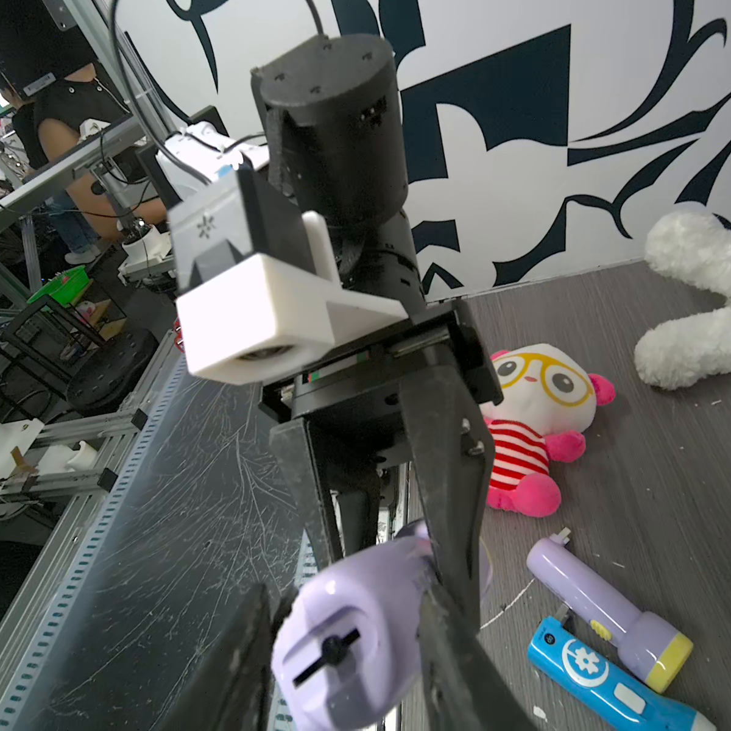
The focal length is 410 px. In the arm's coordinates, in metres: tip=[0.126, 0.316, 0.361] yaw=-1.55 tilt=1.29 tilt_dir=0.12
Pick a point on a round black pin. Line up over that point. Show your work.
Round black pin: pixel (331, 652)
Spot straight below the gripper: (378, 625)
Offset right in the image ≈ -0.012 m
Offset up in the image ≈ -0.005 m
Image right, in the arm's axes = (cos(yaw), sin(yaw)) = (cos(-1.55), sin(-1.55)) = (0.021, -1.000)
Image up, in the arm's axes = (-sin(yaw), cos(yaw)) = (1.000, 0.021)
Move = offset right * image right + offset up * image up = -0.012 * (0.021, -1.000) + (-0.005) * (1.000, 0.021) = (-0.005, 0.012) m
Target = tip + move = (0.126, 0.316) + (-0.005, 0.012) = (0.121, 0.328) m
Distance to move = sqrt((-0.005)^2 + 0.012^2) = 0.013 m
Lined up before the move (within 0.02 m)? 0.013 < 0.02, so yes
